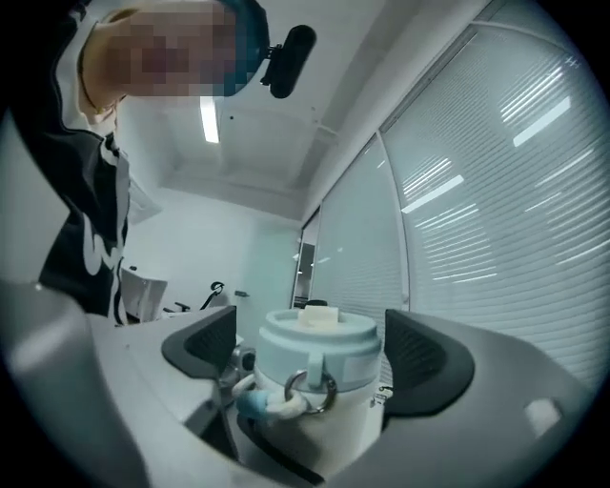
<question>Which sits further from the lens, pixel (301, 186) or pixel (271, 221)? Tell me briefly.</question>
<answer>Of pixel (271, 221) and pixel (301, 186), the one sitting further away is pixel (301, 186).</answer>
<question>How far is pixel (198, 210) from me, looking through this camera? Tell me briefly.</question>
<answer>The range from the camera to pixel (198, 210) is 2.17 metres.</answer>
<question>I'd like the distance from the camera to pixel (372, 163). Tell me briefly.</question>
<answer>From the lens, pixel (372, 163) is about 0.94 metres away.</answer>
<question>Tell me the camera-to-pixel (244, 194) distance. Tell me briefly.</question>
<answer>Seen from the camera, pixel (244, 194) lies at a depth of 2.54 metres.</answer>
